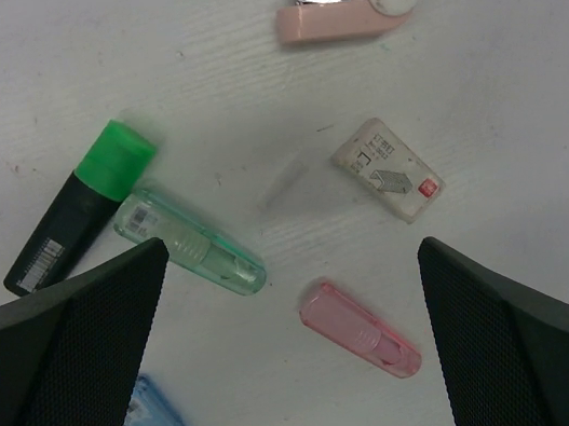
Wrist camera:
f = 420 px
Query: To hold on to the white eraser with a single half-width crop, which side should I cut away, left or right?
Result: Left.
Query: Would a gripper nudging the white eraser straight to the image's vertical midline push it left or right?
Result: Left.
